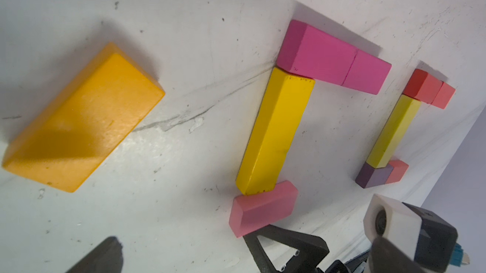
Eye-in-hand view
In the gripper frame, what is the left/right and up/down move toward the flat orange block located at (83, 118) (cm)? Use a full sentence. The gripper is lined up with the flat orange block located at (83, 118) once it moves 6.7 cm left and 4.0 cm up.
can u tell if the purple block located at (373, 178) is left or right of gripper
Use a full sentence. The purple block located at (373, 178) is positioned to the gripper's right.
Give the horizontal offset in the image from the fingertips to the salmon block located at (398, 170). (Unit: cm) Use a full sentence. The left/right displacement of the salmon block located at (398, 170) relative to the tool tip is 21.4 cm right.
Relative to the gripper, how far over to the left or right is the paler yellow bar located at (394, 132) (cm)? Use a full sentence. Seen from the wrist camera, the paler yellow bar located at (394, 132) is offset from the fingertips by 17.1 cm right.
Is the long yellow bar located at (274, 132) leftward or rightward of the gripper? Use a full sentence. To bring the tool in line with the long yellow bar located at (274, 132), nudge it right.
How far ahead of your fingertips is the salmon block located at (398, 170), counting only the way the gripper faces (cm)? Use a full sentence. For the fingertips to be even with the salmon block located at (398, 170), the arm must advance 21.7 cm.
Along the approach direction, how far must the gripper still advance to reach the paler yellow bar located at (394, 132) (cm)? Use a full sentence. Moving straight along its axis, the tool tip reaches the level of the paler yellow bar located at (394, 132) after 18.6 cm.
